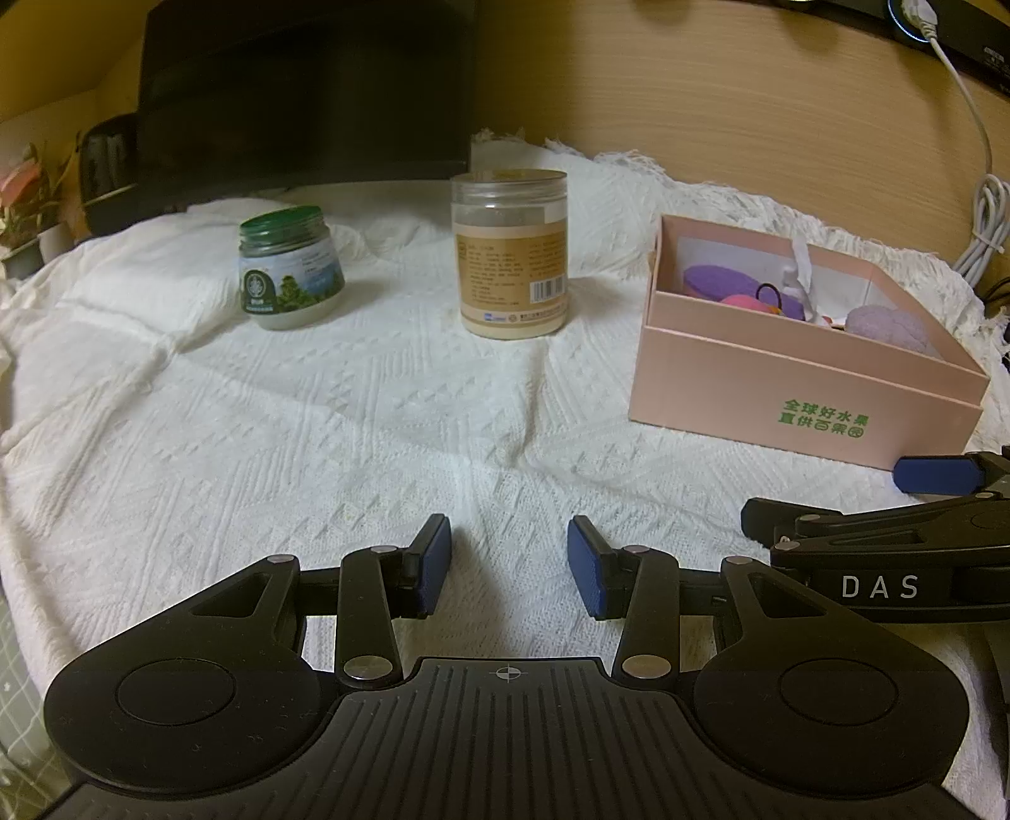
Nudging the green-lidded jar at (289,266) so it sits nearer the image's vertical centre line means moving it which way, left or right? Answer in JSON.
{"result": "right"}
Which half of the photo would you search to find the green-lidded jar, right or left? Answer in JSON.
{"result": "left"}
